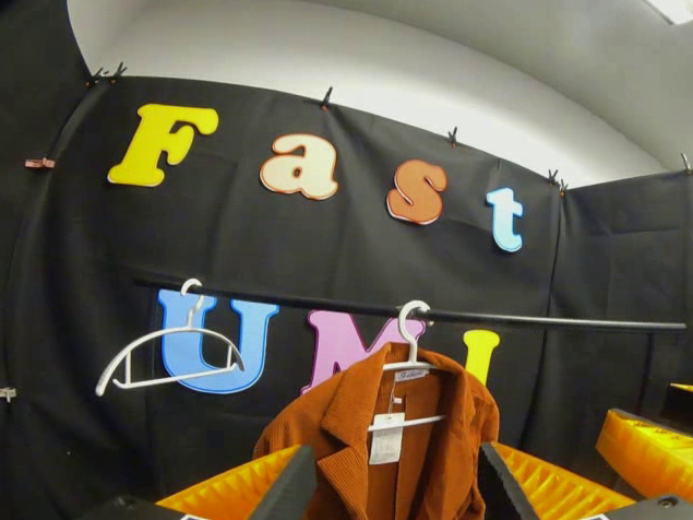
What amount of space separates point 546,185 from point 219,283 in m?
1.29

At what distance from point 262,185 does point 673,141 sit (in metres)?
3.02

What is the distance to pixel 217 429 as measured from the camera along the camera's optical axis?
0.79 meters

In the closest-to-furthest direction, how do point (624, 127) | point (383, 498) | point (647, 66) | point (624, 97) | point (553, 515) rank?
point (553, 515) → point (383, 498) → point (647, 66) → point (624, 97) → point (624, 127)

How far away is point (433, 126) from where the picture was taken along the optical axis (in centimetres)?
132.7

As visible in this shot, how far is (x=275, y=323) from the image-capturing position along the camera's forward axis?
894 mm

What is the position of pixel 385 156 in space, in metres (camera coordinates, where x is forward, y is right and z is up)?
(1.115, 0.122, 0.393)

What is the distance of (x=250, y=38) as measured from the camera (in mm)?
1421

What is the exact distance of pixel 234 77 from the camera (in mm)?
1320

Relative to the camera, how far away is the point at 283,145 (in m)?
1.03

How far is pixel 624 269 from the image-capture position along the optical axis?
80.7 cm

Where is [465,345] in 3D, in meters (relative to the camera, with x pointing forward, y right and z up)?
(1.028, 0.374, -0.308)

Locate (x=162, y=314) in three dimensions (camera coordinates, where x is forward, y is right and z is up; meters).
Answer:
(0.823, -0.494, -0.149)

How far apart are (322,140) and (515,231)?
2.521ft

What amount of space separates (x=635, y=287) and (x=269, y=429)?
1.04 meters

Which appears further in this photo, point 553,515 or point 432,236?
point 432,236

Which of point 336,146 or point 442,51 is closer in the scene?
point 336,146

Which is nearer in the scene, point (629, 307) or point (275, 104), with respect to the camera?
point (629, 307)

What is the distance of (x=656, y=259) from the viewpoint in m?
0.76

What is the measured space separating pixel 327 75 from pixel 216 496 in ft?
5.74

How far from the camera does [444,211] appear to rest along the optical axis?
1.11 metres

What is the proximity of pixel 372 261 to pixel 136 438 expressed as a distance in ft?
3.05

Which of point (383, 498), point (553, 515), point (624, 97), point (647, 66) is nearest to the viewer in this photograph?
point (553, 515)
